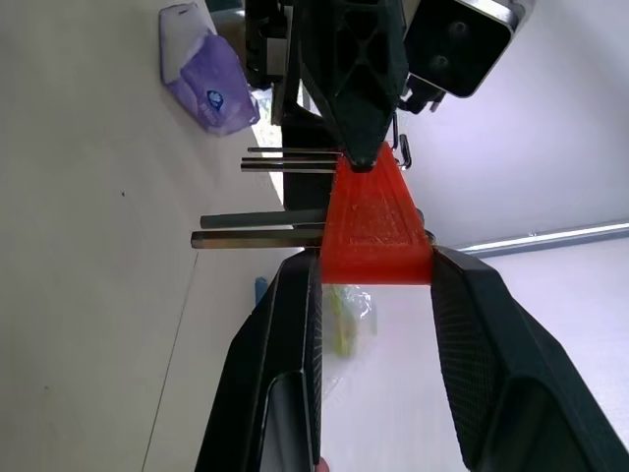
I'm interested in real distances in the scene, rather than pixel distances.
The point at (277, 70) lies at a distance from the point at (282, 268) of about eleven centimetres.
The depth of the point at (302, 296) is seven centimetres.
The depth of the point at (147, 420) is thirty centimetres.
